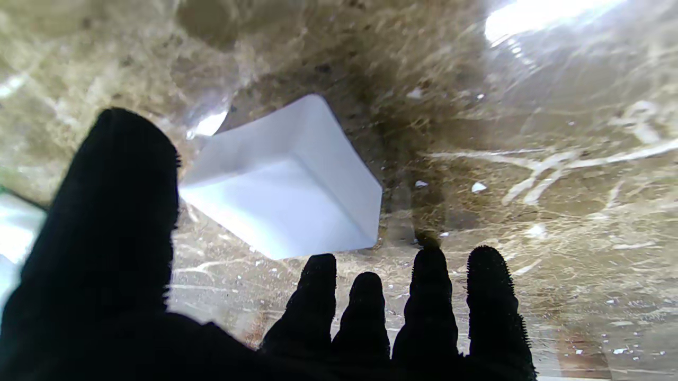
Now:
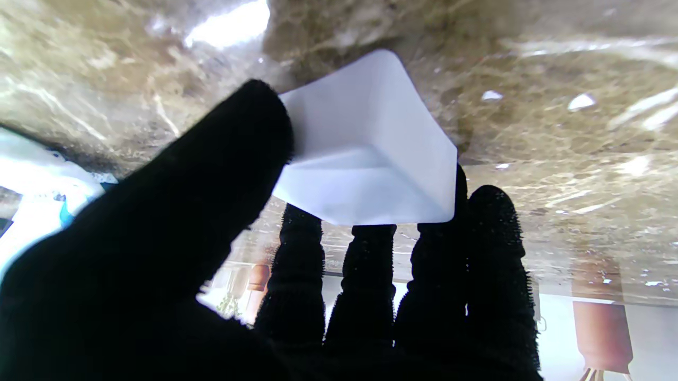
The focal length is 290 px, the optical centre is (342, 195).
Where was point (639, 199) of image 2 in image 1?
[554, 259]
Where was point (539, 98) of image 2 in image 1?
[451, 185]
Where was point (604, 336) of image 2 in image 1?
out of view
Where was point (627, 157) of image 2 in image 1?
[527, 225]
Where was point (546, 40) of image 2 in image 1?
[442, 152]
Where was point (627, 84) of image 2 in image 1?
[501, 176]
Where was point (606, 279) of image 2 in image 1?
[577, 349]
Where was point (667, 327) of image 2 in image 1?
out of view
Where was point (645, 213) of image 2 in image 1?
[567, 272]
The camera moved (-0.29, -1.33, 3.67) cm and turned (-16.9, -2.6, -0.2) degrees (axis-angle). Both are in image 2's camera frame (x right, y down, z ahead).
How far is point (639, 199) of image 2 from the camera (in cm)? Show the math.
Match in image 1: (554, 259)
Lens distortion: small
Without the rotation = (554, 259) rotated by (16.9, 2.6, 0.2) degrees = (570, 174)
Disparity in x = 570 - 639 = -69 px
Pixels from centre = 570 - 342 = 228 px
Depth = (focal length * move right - pixels from centre * move ahead) / disparity = (290 * (-0.29) - 228 * 3.67) / (-69) = (-84.1 - 836.76) / (-69) = -920.86 / (-69) = 13.3 cm
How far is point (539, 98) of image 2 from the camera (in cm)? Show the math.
Match in image 1: (451, 185)
Lens distortion: small
Without the rotation = (451, 185) rotated by (16.9, 2.6, 0.2) degrees = (473, 95)
Disparity in x = 473 - 539 = -66 px
Pixels from centre = 473 - 342 = 131 px
Depth = (focal length * move right - pixels from centre * move ahead) / disparity = (290 * (-0.29) - 131 * 3.67) / (-66) = (-84.1 - 480.77) / (-66) = -564.87 / (-66) = 8.6 cm
